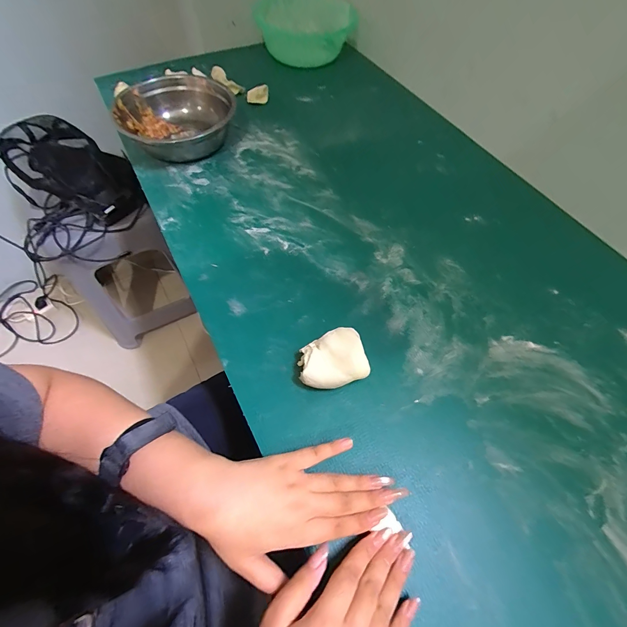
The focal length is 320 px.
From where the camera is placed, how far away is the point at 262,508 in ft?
0.863

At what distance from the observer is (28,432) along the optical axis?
0.880ft

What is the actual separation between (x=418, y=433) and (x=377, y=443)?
4.7 cm

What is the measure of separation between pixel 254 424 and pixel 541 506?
30.2 cm

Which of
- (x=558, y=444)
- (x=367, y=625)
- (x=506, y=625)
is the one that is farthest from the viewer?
(x=558, y=444)

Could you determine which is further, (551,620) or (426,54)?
(426,54)

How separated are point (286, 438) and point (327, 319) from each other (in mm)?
152

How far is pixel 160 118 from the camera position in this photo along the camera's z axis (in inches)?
22.85

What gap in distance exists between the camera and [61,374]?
0.322m

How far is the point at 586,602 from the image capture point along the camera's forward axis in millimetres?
279

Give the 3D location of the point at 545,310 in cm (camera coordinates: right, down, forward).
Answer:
(31.4, -0.5, 42.7)

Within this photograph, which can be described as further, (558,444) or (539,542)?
(558,444)

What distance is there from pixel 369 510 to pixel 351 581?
0.054 metres

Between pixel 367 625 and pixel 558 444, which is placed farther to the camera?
pixel 558 444

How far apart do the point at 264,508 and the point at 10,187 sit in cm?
95.7

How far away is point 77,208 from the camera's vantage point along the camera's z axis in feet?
2.539

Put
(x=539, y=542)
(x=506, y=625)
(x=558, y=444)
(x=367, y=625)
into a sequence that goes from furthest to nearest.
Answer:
(x=558, y=444) > (x=539, y=542) > (x=506, y=625) > (x=367, y=625)

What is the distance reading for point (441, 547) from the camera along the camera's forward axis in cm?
29.9

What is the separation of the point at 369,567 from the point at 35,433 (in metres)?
0.310

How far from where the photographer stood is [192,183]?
1.719 ft

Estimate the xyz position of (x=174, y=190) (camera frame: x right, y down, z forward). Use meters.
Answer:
(-0.227, -0.200, 0.514)

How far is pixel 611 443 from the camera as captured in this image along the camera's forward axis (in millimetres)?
348

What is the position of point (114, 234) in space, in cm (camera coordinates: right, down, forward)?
(-49.2, -19.6, 78.1)
